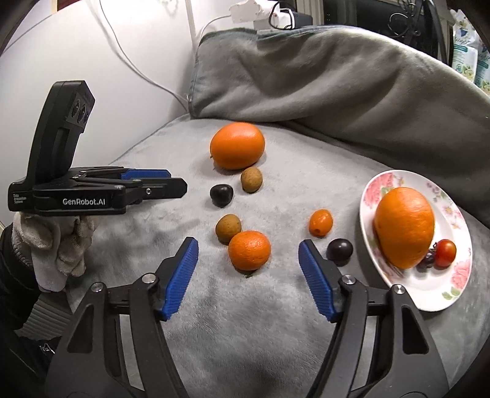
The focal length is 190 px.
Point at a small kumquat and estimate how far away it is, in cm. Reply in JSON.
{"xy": [320, 222], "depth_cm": 17.0}
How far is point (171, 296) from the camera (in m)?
0.067
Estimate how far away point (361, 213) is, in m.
0.154
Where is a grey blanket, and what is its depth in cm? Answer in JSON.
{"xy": [245, 321], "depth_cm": 12.6}
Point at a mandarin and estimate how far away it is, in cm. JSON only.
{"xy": [250, 249], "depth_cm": 14.6}
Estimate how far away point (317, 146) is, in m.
0.282
